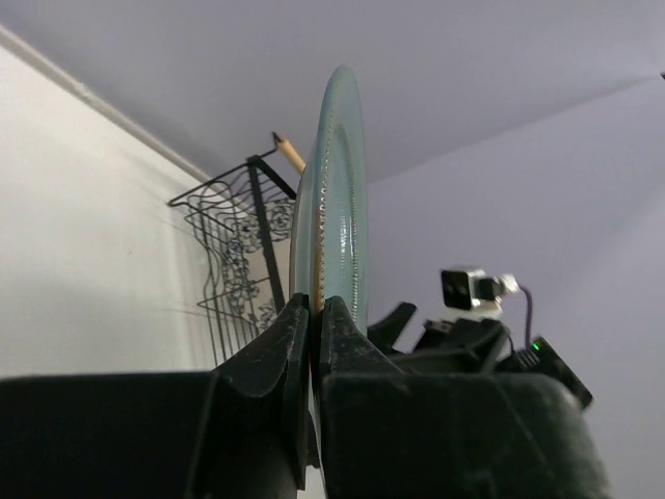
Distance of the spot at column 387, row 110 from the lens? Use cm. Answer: 74.8 cm or so.
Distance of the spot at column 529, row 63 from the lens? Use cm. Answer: 73.1 cm or so.
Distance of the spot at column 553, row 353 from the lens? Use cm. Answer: 37.2 cm or so.
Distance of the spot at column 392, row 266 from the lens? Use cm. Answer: 92.2 cm or so.
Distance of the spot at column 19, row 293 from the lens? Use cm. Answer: 33.6 cm or so.
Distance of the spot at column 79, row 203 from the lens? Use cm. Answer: 43.5 cm or so.
